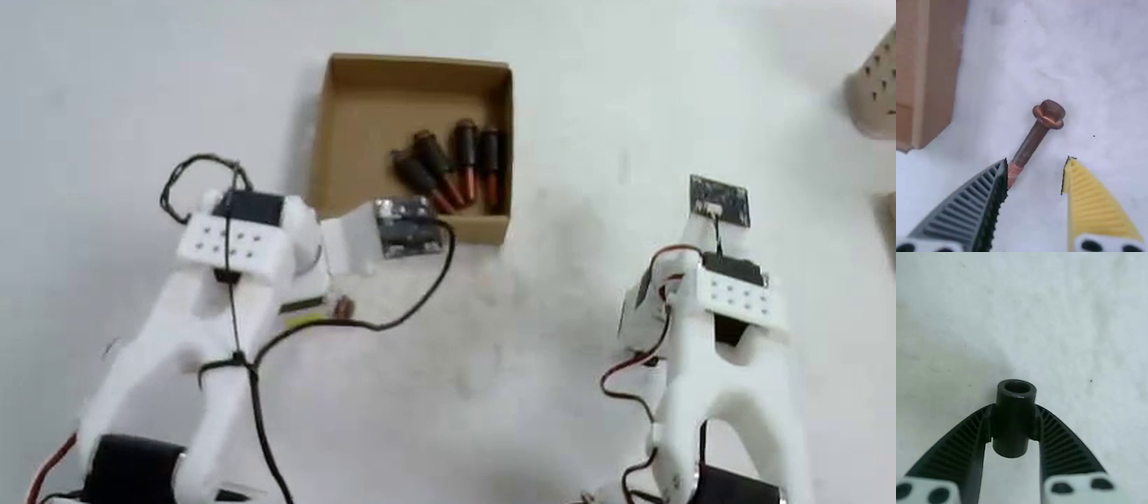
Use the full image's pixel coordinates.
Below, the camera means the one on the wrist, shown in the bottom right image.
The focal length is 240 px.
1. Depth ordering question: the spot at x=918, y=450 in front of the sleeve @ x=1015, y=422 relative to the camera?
nope
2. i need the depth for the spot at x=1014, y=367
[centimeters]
12.7 cm
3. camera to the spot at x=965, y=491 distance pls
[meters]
0.075 m
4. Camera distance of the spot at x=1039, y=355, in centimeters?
12.4 cm
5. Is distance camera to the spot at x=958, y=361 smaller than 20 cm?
yep
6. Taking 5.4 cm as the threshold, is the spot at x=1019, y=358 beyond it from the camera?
yep
